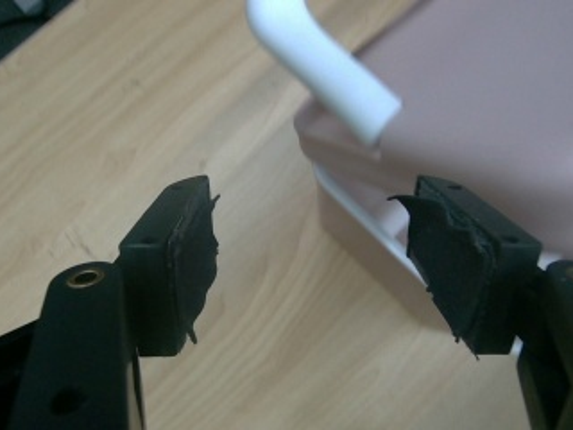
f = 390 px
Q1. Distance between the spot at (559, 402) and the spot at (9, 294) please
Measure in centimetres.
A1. 40.7 cm

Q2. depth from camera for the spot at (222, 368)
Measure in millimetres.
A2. 316 mm

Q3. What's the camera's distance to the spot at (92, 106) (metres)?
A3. 0.386 m

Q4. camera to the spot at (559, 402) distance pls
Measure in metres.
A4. 0.065 m

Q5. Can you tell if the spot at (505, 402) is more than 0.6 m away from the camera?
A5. No

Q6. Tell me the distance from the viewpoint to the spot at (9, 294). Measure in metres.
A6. 0.344 m

